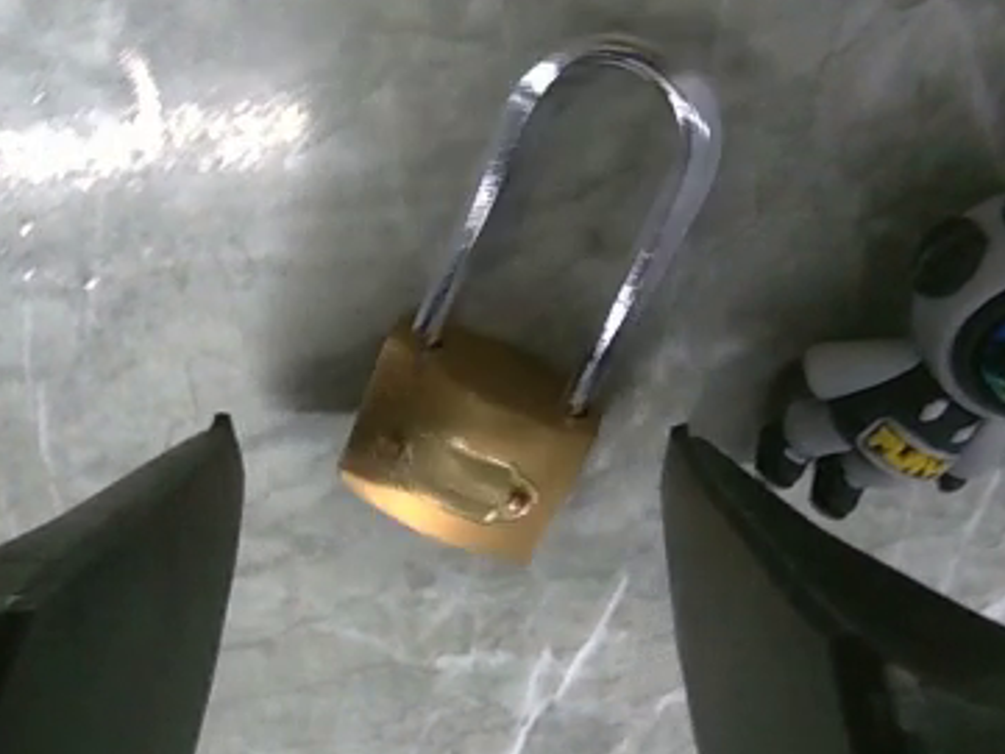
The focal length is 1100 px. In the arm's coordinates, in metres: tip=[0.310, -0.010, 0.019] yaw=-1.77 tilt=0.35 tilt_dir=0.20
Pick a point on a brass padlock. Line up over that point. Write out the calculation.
Brass padlock: at (474, 435)
Going straight down, the gripper lands at: (445, 455)
Gap right in the picture: about 0.005 m
Gap up in the picture: about 0.007 m
Picture right, in the arm's axes = (cos(yaw), sin(yaw)) = (cos(-1.77), sin(-1.77)) = (-0.198, -0.980)
Picture up, in the arm's axes = (-sin(yaw), cos(yaw)) = (0.980, -0.198)
Move = gap right * picture right + gap up * picture up = 0.005 * (-0.198, -0.980) + 0.007 * (0.980, -0.198) = (0.006, -0.006) m
Goal = tip + move = (0.310, -0.010) + (0.006, -0.006) = (0.316, -0.016) m
Distance to move = sqrt(0.006^2 + (-0.006)^2) = 0.008 m
Already lined up (within 0.02 m)? 0.008 < 0.02, so yes
